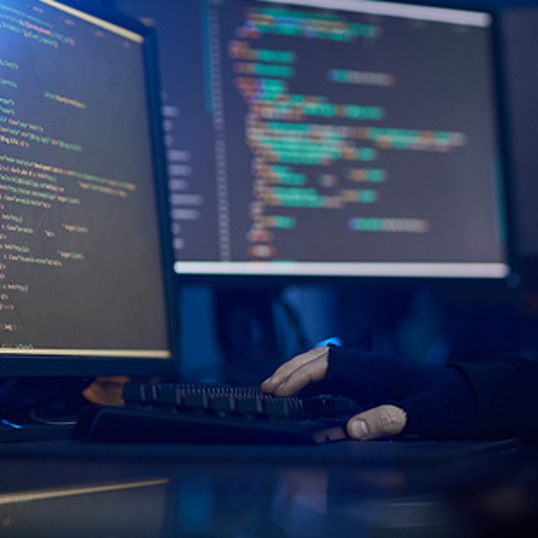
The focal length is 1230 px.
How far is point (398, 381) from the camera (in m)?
1.125
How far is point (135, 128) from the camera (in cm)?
147.9
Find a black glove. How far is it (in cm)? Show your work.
Pixel: (405, 390)
Endpoints: (329, 362), (474, 417)
Apparent size = sqrt((474 - 329)**2 + (417 - 362)**2) = 155 px
True size ~ 14.2 cm
Depth = focal length * true size / apparent size = 1230 * 14.2 / 155 = 112.7 cm
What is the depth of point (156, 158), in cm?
150.1
